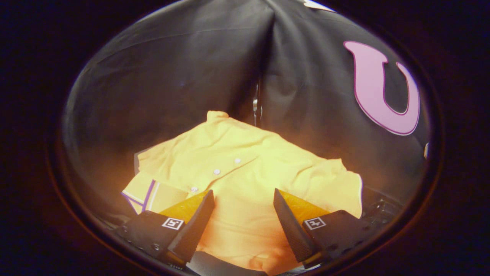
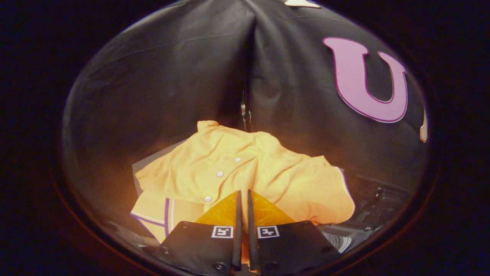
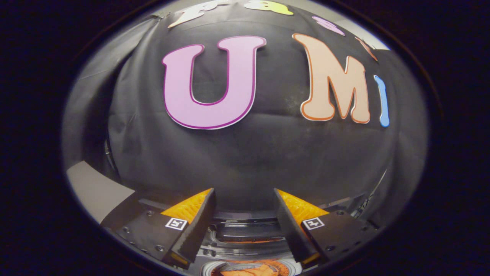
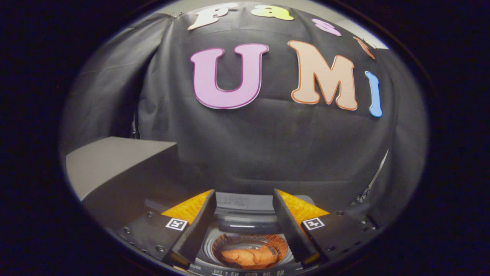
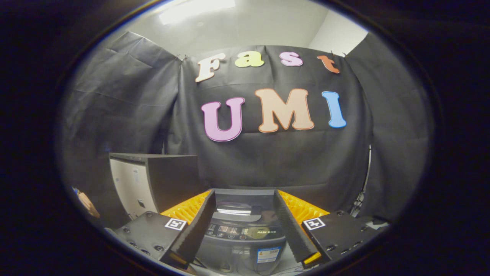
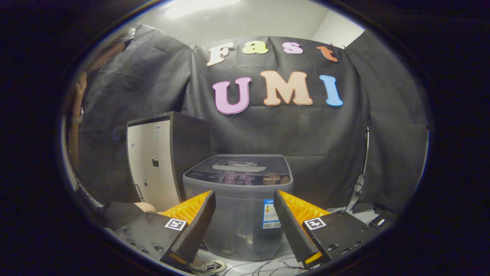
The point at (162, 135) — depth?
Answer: 0.355 m.
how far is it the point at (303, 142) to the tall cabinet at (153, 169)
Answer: 0.826 m.
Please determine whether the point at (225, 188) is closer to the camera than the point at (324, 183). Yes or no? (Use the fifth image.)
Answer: No.
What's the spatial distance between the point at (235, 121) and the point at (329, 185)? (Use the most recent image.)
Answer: 0.868 m.
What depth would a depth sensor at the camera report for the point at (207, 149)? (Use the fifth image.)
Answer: 0.790 m.
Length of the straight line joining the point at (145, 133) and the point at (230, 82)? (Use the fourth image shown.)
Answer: 0.482 m.
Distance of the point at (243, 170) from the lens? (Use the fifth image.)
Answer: 0.726 m.
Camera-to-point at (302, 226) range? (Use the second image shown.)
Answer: 0.062 m.
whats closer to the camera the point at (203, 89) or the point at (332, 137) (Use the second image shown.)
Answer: The point at (332, 137).
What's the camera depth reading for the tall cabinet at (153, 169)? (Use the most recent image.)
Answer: 0.374 m.
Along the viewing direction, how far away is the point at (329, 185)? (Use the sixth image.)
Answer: 0.734 m.
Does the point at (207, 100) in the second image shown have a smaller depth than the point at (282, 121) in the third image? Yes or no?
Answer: No.
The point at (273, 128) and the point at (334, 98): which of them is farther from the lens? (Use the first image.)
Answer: The point at (273, 128).
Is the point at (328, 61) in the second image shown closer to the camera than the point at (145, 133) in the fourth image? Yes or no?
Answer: Yes.
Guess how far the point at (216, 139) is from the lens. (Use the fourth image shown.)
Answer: 0.486 m.
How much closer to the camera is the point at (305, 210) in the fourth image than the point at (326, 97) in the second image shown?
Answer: 0.232 m.
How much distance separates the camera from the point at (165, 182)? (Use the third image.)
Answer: 0.375 m.
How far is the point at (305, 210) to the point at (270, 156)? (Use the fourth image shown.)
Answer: 0.385 m.
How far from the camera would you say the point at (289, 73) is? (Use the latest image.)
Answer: 0.737 m.
